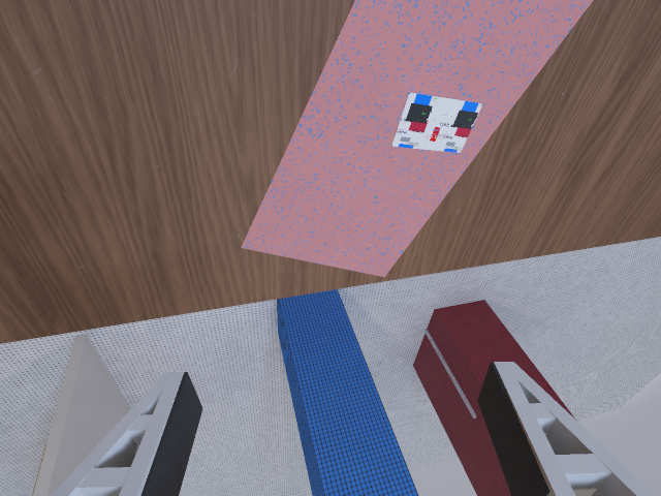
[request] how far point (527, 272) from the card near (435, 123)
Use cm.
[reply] about 214.9cm
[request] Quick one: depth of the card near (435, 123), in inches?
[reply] about 14.9in
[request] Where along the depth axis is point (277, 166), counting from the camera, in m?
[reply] about 0.364m
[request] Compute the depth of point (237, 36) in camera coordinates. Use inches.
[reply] about 11.2in
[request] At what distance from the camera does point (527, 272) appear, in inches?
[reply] about 87.8in
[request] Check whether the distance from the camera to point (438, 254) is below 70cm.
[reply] yes
